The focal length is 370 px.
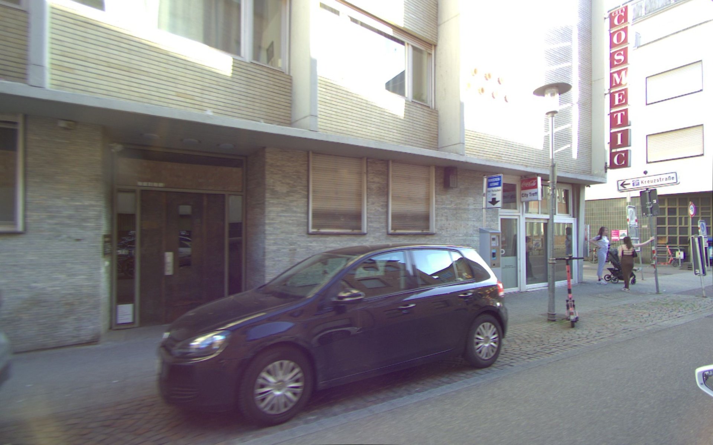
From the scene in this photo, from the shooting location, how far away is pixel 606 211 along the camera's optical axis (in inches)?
862

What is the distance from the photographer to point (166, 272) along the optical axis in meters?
6.53

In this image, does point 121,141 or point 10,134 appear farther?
point 121,141

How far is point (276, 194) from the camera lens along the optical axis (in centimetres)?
672

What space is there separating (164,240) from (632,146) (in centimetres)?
2379

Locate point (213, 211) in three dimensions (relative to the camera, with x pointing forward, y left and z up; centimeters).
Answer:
(692, 275, 25)

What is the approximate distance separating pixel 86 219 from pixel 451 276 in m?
5.13

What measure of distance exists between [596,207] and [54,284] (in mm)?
25632

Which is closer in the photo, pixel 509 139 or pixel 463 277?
pixel 463 277

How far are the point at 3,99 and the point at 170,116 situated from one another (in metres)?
1.83

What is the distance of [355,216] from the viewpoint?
7639 millimetres

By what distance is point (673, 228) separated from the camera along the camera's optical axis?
1988 centimetres

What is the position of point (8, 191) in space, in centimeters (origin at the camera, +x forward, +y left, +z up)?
(511, 490, 46)

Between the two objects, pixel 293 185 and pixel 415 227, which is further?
pixel 415 227

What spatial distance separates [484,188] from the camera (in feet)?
28.4

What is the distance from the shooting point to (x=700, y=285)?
10.8 m

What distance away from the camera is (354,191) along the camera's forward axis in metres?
7.66

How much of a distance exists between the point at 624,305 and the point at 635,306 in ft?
0.61

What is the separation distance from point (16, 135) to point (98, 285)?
87.5 inches

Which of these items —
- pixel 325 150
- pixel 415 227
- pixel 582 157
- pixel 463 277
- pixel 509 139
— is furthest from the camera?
pixel 582 157

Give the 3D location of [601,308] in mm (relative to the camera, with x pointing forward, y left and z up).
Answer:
(7763, -5150, -1705)

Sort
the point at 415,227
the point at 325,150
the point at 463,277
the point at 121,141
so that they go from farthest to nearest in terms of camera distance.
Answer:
the point at 415,227
the point at 325,150
the point at 121,141
the point at 463,277

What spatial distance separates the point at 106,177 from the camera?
594 centimetres
